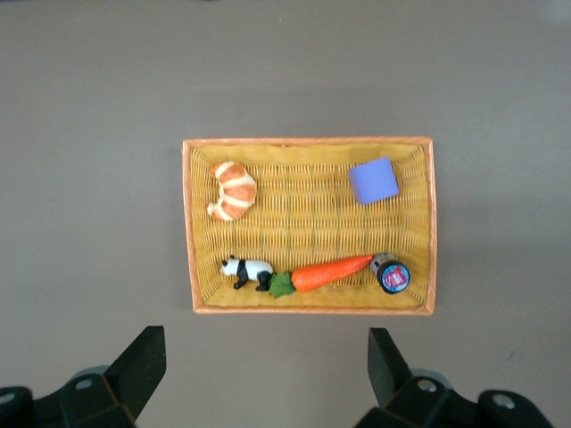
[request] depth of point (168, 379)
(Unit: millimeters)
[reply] Around 650mm.
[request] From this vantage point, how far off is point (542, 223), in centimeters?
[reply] Around 60cm.
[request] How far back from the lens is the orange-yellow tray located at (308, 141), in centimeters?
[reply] Around 54cm.
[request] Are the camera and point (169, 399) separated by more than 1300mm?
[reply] No.
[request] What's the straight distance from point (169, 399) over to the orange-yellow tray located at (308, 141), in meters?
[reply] Around 0.54m.
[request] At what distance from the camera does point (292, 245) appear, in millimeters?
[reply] Around 612mm.
